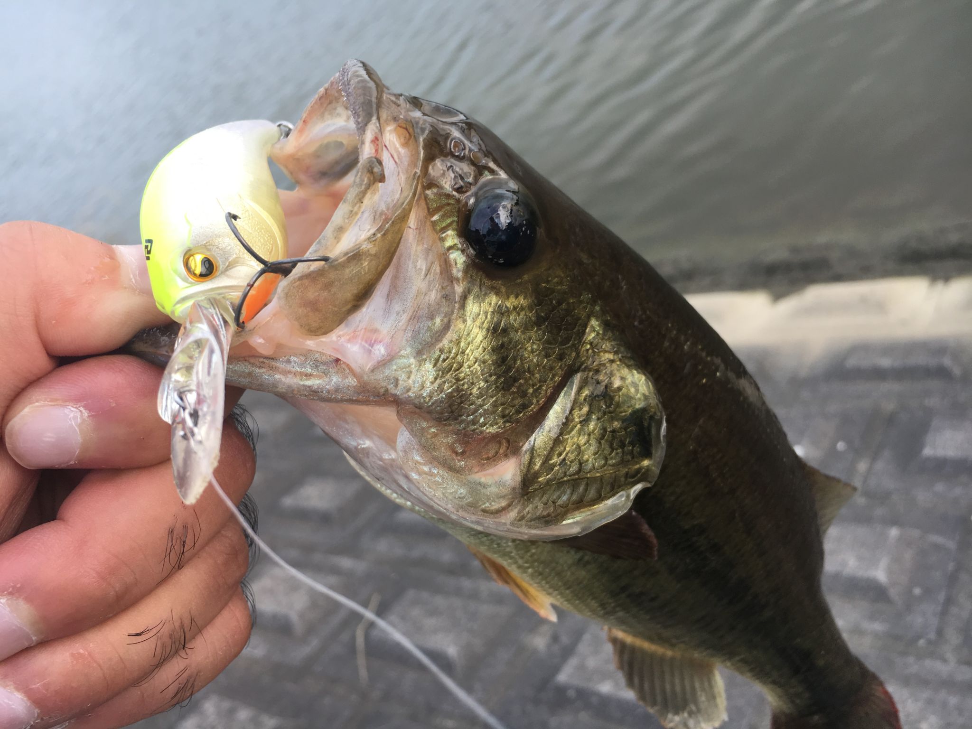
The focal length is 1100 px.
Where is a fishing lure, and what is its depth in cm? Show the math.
Location: (211, 272)
Edge pixels: (185, 500), (228, 124)
Span in pixels = √((228 - 185)² + (500 - 124)²) = 378 px
Physical span ≈ 6.9 cm
Distance from the camera = focal length · physical span / span in pixels = 1100 · 6.9 / 378 = 20.1 cm
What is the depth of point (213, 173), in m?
0.20
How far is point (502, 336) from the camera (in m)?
0.21
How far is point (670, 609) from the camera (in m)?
0.28
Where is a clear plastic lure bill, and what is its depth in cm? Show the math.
Location: (196, 396)
Edge pixels: (189, 502), (204, 298)
Span in pixels = √((204 - 189)² + (502 - 298)²) = 205 px
Physical span ≈ 3.4 cm
Distance from the camera = focal length · physical span / span in pixels = 1100 · 3.4 / 205 = 18.2 cm
